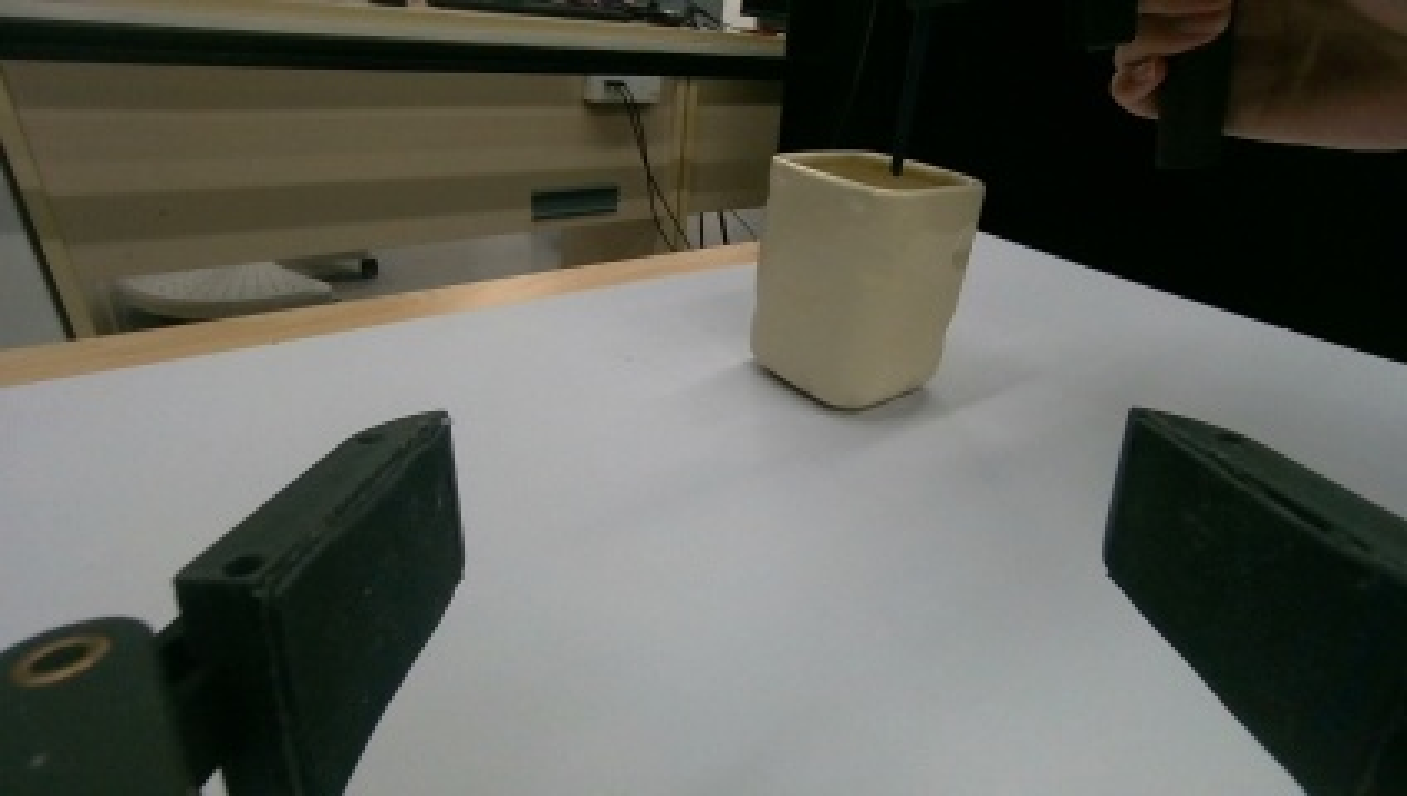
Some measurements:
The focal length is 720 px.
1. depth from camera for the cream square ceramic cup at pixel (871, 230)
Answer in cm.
30.1 cm.
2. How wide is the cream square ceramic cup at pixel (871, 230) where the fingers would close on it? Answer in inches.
3.8 in.
